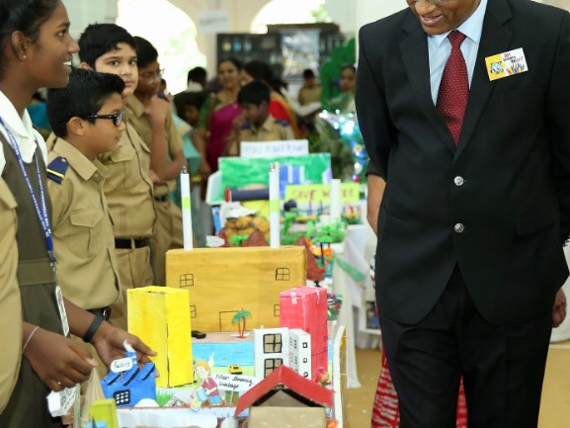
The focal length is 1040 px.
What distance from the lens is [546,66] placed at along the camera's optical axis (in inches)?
96.6

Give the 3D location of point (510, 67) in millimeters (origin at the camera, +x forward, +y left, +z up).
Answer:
(2424, -535, 347)

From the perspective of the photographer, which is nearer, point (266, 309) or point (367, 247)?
point (266, 309)

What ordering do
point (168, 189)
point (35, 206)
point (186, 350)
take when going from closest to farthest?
point (35, 206) → point (186, 350) → point (168, 189)

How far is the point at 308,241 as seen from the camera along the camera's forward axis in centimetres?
413

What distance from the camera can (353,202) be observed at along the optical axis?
512 centimetres

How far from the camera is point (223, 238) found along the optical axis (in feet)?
13.6

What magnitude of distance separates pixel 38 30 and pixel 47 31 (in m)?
0.02

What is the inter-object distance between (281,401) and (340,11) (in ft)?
39.0

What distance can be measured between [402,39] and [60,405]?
1.21 meters

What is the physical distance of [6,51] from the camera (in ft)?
7.64

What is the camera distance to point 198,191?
668 cm

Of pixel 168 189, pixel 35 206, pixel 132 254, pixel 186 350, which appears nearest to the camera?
pixel 35 206

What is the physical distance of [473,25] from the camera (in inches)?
98.0

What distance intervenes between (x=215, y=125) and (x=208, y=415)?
534 centimetres

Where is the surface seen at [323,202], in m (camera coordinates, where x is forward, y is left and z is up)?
(4.75, -0.18, 0.05)

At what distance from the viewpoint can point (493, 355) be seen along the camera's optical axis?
2506 mm

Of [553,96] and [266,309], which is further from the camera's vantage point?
[266,309]

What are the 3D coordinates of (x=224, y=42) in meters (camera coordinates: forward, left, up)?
(15.35, 0.89, 2.54)

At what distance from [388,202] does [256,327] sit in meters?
0.62

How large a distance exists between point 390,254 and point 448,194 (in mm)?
219

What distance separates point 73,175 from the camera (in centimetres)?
299

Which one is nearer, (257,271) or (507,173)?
(507,173)
